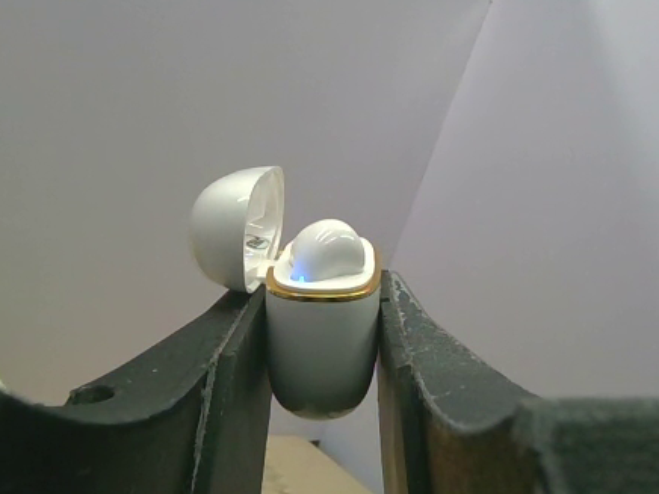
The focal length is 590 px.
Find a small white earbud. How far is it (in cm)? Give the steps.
Position in the image: (327, 248)
Opposite edges: (292, 250), (365, 250)
Apparent size = 365 - 292 = 73 px
Real size: about 1.4 cm
Distance = focal length * real size / apparent size = 590 * 1.4 / 73 = 11.3 cm
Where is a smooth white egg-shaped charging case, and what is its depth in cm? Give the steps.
Position in the image: (321, 283)
Opposite edges: (237, 172), (365, 391)
Apparent size = sqrt((365 - 237)^2 + (391 - 172)^2) = 254 px
Real size: about 5.1 cm
Distance = focal length * real size / apparent size = 590 * 5.1 / 254 = 11.8 cm
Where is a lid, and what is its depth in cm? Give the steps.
Position in the image: (236, 215)
Opposite edges: (236, 172), (236, 289)
Apparent size = 289 - 172 = 117 px
Real size: about 2.4 cm
Distance = focal length * real size / apparent size = 590 * 2.4 / 117 = 12.1 cm
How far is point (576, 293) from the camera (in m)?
0.86
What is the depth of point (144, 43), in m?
0.70
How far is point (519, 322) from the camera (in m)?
0.91
